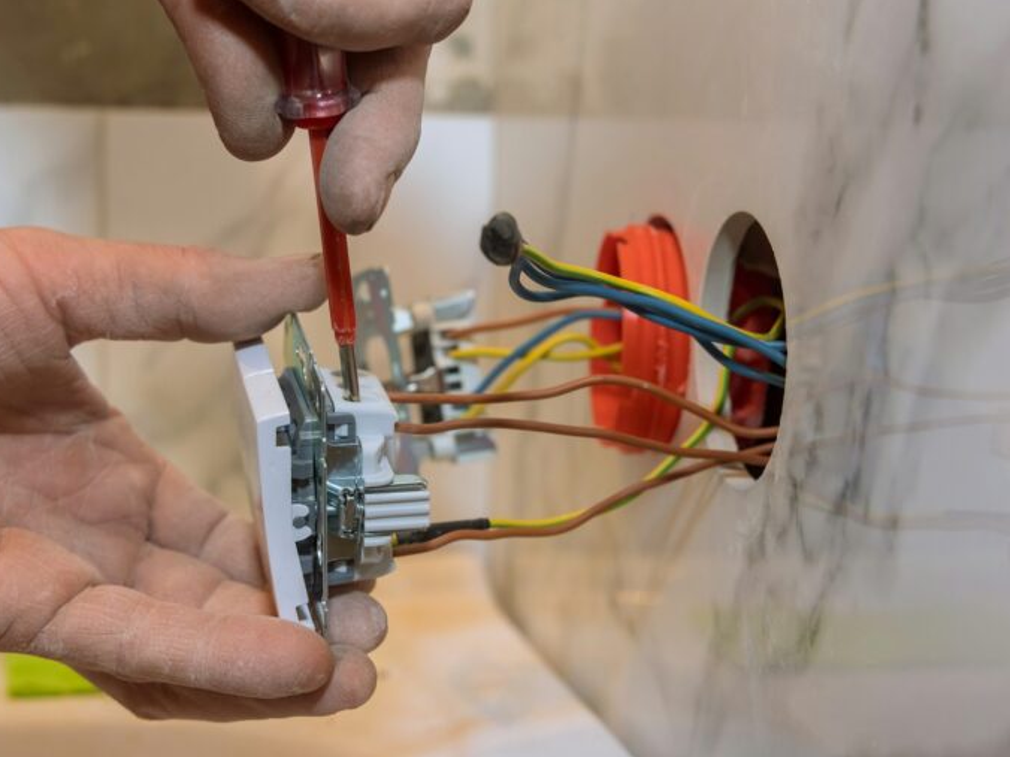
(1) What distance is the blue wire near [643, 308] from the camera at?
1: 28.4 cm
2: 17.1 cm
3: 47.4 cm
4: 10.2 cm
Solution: 3
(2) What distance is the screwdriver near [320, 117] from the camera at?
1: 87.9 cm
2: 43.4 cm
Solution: 2
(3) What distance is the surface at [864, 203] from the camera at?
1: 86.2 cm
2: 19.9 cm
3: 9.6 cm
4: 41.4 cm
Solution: 4
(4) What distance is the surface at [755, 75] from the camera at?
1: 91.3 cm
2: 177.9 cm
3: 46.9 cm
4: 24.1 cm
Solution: 3
